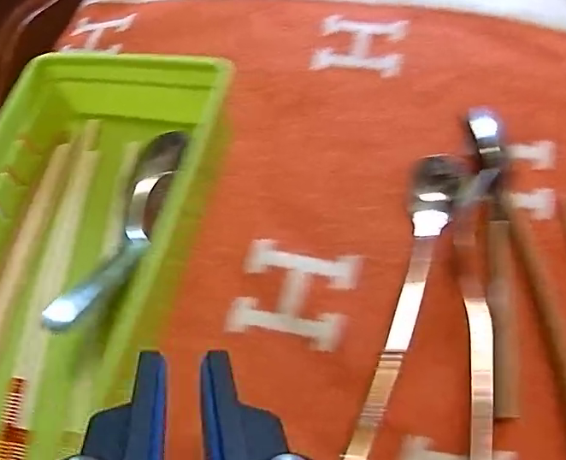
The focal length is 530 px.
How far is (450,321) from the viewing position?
213mm

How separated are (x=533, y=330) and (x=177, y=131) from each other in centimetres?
20.2

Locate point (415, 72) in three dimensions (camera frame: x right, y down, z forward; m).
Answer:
(0.074, -0.084, 0.269)

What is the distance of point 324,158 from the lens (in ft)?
0.833

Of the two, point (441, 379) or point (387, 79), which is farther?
point (387, 79)

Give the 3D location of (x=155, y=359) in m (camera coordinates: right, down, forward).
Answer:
(-0.028, 0.029, 0.113)

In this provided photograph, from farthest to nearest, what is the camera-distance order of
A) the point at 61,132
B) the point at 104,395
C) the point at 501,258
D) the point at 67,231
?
the point at 61,132
the point at 67,231
the point at 501,258
the point at 104,395

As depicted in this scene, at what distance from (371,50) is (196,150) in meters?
0.129

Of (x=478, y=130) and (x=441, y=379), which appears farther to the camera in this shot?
(x=478, y=130)

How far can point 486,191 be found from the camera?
0.231 meters

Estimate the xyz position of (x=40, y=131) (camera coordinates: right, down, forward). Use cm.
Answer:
(-13.2, -5.6, 26.3)

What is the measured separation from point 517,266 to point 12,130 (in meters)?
0.257

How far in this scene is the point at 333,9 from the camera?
29.6 cm

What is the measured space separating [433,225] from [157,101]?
15.0 centimetres

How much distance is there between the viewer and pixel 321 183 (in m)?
0.248

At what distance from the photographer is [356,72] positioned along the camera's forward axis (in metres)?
0.274

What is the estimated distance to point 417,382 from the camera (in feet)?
0.670

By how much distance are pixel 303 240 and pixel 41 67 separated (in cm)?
16.9

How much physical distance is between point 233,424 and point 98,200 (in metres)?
0.193

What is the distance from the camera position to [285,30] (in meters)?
0.294

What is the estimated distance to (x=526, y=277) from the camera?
21.6 cm

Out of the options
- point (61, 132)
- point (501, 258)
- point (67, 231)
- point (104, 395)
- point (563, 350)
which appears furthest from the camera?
point (61, 132)

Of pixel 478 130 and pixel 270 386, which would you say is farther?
pixel 478 130
